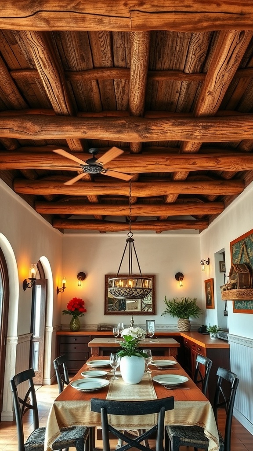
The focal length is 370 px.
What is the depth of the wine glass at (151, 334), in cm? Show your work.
Endpoints: (150, 324), (150, 341)
Real span ≈ 16.6 cm
Span in the image = 341 − 324 = 17 px
Distance from the camera = focal length × real span ÷ span in the image = 370 × 16.6 ÷ 17 = 361.3 cm
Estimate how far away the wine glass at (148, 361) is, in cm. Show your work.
Endpoints: (147, 349), (149, 372)
Real span ≈ 20.8 cm
Span in the image = √((149 − 147)² + (372 − 349)²) = 23 px
Distance from the camera = focal length × real span ÷ span in the image = 370 × 20.8 ÷ 23 = 334.6 cm
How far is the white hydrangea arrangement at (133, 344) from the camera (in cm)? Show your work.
Endpoints: (130, 327), (130, 357)
Real span ≈ 25.0 cm
Span in the image = 357 − 327 = 30 px
Distance from the camera = focal length × real span ÷ span in the image = 370 × 25.0 ÷ 30 = 308.3 cm
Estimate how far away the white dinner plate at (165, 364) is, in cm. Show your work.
Endpoints: (150, 363), (176, 363)
Real span ≈ 27.8 cm
Span in the image = 176 − 150 = 26 px
Distance from the camera = focal length × real span ÷ span in the image = 370 × 27.8 ÷ 26 = 395.6 cm
